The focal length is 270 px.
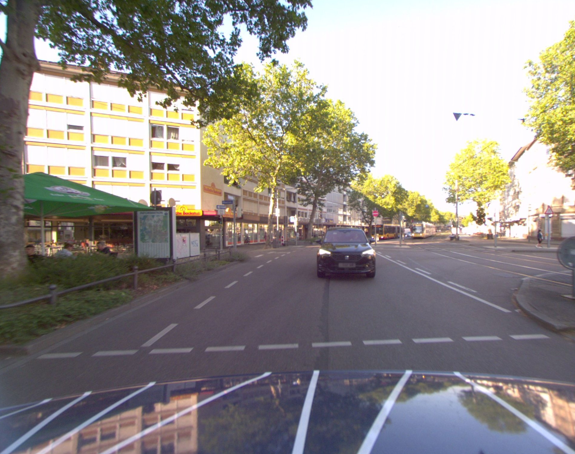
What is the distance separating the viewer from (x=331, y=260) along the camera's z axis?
8.40 meters

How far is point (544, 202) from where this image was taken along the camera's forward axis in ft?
113

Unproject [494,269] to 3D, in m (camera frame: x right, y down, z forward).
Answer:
(8.79, 1.79, 10.61)

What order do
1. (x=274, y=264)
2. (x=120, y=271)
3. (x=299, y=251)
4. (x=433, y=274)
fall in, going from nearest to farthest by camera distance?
1. (x=120, y=271)
2. (x=433, y=274)
3. (x=274, y=264)
4. (x=299, y=251)

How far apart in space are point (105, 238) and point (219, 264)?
73.4ft

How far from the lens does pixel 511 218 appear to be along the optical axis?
163 ft

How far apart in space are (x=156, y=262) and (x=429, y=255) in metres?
15.3

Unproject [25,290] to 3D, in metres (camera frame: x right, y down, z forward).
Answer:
(-4.68, 1.16, 5.48)

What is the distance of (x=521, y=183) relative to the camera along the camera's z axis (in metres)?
46.2

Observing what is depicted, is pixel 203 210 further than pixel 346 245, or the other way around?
pixel 203 210

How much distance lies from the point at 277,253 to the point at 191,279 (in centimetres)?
1206

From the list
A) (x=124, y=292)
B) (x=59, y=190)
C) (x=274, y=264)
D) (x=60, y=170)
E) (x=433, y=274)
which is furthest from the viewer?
(x=60, y=170)

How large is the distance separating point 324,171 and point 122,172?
2361 cm

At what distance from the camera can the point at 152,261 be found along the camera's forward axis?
34.1ft

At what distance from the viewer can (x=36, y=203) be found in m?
7.08

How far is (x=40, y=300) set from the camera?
5082 mm

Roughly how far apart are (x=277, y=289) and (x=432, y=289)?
4.28 meters

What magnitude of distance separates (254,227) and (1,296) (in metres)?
33.0

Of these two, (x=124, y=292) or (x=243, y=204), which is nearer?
(x=124, y=292)

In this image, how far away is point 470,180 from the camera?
46208 mm

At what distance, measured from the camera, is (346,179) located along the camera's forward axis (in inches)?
1730

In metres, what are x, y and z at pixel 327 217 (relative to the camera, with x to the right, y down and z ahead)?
(9.83, -2.23, 64.13)

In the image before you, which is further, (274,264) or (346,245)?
(274,264)
